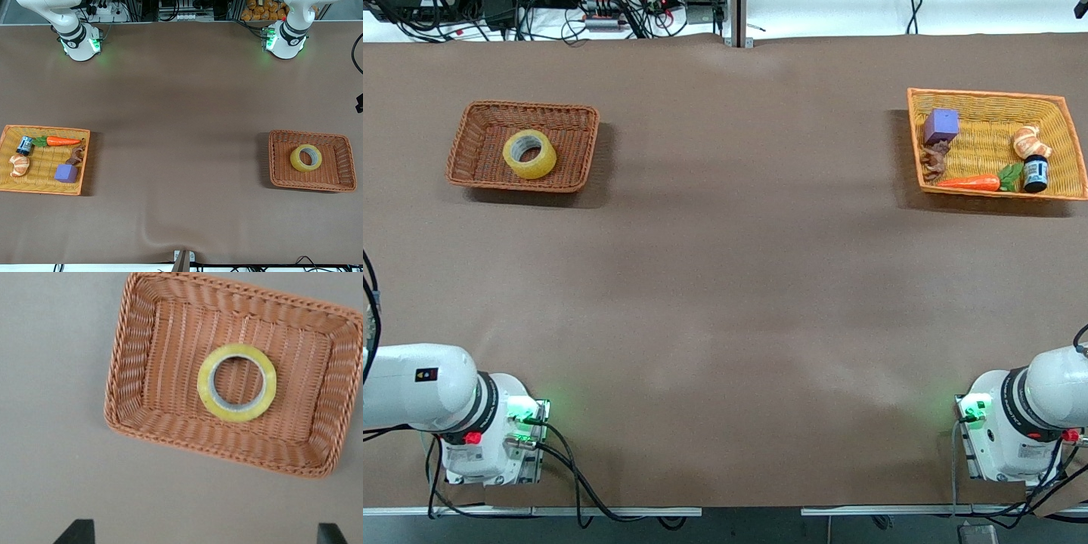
> With pixel [222, 416] as zero, what's the depth of pixel [117, 532]? Use cm. Leave out the unit.
11.3
> What's the camera depth reading for the basket near [127, 363]? Use cm. Leave out the unit.
57.1
> So how far away from us is the tape near [205, 385] in this picture? Use cm. Leave out the unit.
53.9
> is pixel [247, 403] more distant from the lens than pixel [80, 543]
Yes
> How far from the camera would you say pixel [104, 360] is? Use cm. Leave out the unit.
61.6
